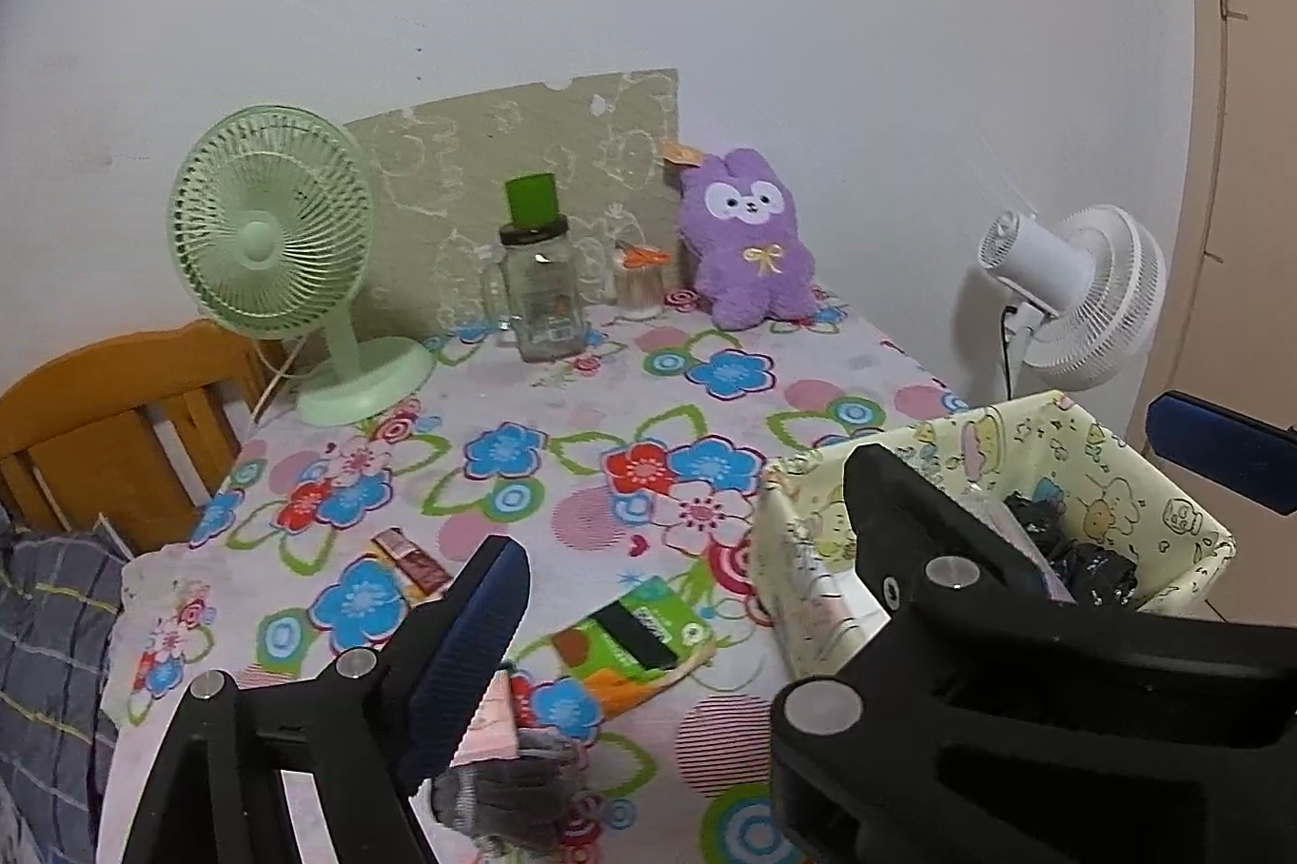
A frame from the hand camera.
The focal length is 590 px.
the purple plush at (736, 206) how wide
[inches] 4.7 in
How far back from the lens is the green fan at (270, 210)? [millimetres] 349 mm
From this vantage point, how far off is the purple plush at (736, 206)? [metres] 0.624 m
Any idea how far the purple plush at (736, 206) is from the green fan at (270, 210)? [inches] 18.5 in
